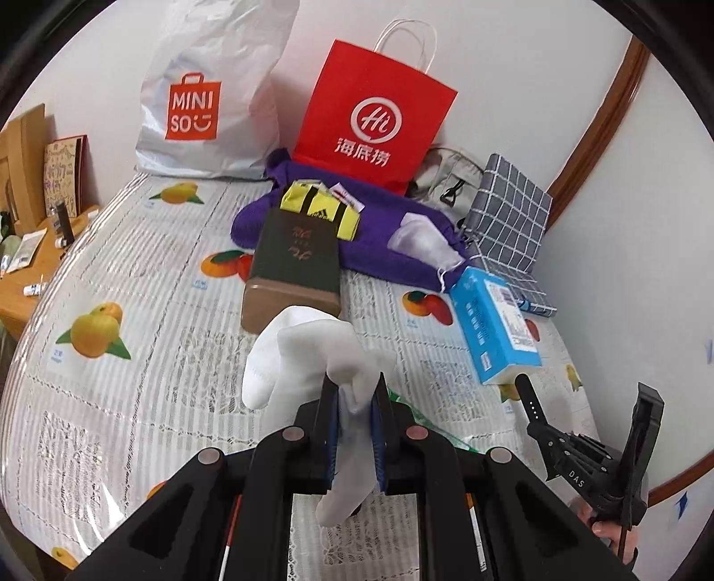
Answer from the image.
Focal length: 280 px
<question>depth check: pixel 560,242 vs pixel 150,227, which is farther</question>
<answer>Pixel 560,242</answer>
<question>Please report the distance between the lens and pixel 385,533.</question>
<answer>Around 0.17 meters</answer>
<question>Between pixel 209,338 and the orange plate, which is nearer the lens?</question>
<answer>Orange plate not found</answer>
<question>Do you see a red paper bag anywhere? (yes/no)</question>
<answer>Yes</answer>
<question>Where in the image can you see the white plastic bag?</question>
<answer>210,98</answer>
